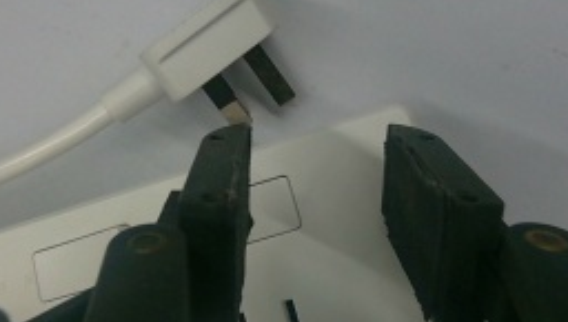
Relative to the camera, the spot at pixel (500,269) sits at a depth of 71 mm.
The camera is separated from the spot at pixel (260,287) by 119 mm.
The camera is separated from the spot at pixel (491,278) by 73 mm.
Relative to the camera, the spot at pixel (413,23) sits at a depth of 141 mm.
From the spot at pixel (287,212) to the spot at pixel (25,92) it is 106 mm.
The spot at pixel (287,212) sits 119 mm from the camera.
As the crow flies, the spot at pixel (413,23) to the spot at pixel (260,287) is 87 mm.
